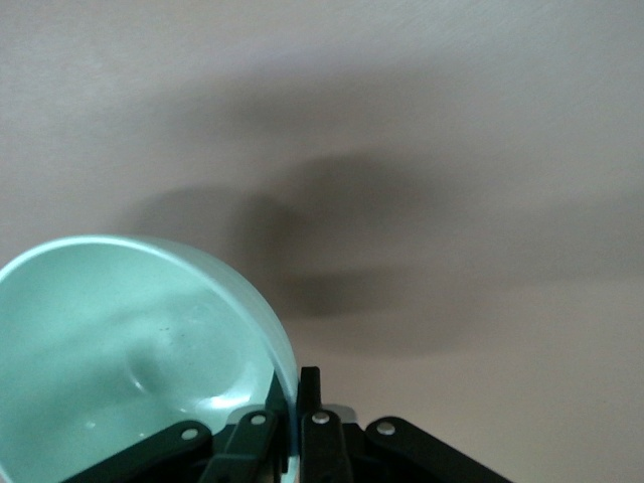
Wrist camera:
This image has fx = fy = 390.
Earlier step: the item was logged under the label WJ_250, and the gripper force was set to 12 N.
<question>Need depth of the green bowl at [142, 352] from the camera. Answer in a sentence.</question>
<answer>The range from the camera to the green bowl at [142, 352] is 0.195 m.</answer>
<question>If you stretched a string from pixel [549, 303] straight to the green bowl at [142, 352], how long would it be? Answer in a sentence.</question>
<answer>The green bowl at [142, 352] lies at a distance from pixel [549, 303] of about 0.221 m.</answer>
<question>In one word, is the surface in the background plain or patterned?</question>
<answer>Plain</answer>
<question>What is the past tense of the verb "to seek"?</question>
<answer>"Sought"</answer>
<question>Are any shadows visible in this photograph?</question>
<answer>Yes, soft shadows are visible in the photograph.</answer>
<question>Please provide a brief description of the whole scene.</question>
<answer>A pale blue-green, rounded vessel appears at the lower left, with the black jaws of a gripper at its rim. Behind it is a pale, greyish surface on which soft, dark shadows fall.</answer>
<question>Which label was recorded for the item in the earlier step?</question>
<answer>The label WJ_250</answer>
